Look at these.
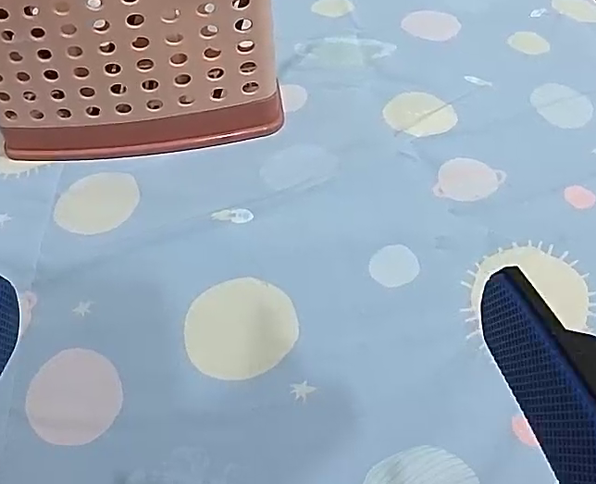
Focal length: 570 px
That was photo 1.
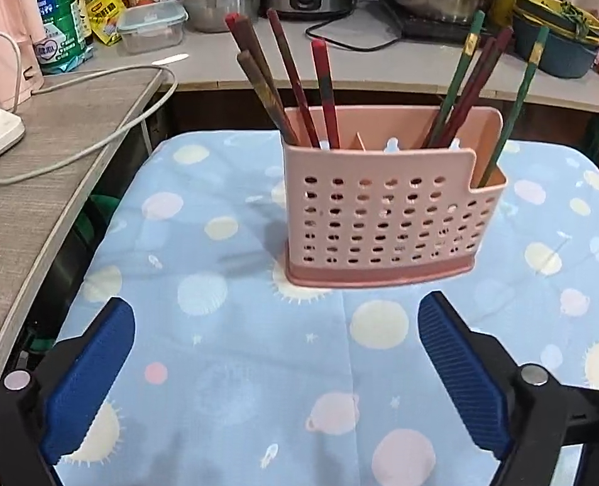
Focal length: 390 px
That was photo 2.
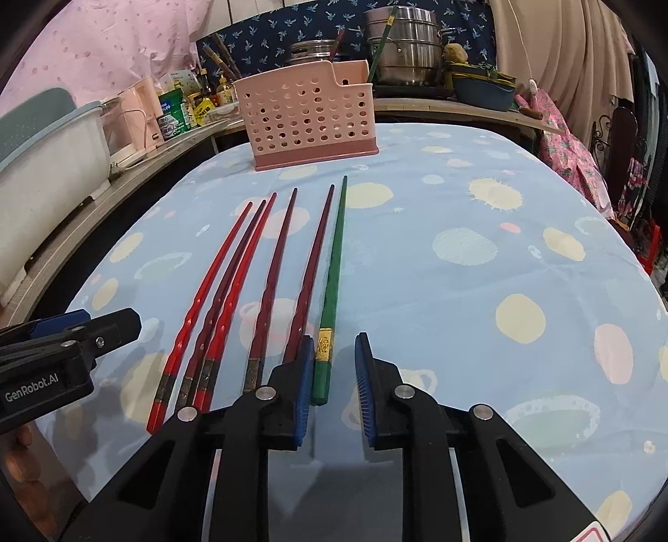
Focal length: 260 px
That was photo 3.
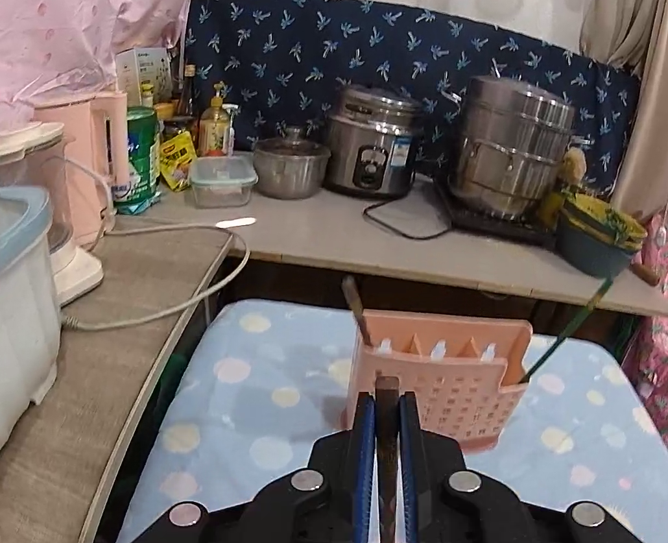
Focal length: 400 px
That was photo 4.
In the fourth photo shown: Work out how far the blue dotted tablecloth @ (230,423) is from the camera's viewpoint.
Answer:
About 0.413 meters.
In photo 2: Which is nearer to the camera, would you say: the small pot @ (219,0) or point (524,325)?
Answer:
Point (524,325).
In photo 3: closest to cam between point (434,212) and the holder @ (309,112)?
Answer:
Point (434,212) is closer to the camera.
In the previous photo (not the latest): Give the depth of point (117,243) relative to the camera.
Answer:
It's 0.283 meters away.
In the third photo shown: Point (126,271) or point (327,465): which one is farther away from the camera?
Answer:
Point (126,271) is deeper.
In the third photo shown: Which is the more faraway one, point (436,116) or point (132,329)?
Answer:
Point (436,116) is the more distant one.
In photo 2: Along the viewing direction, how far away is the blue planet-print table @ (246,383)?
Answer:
Looks like 0.285 meters.
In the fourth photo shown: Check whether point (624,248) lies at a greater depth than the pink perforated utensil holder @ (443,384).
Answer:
Yes.
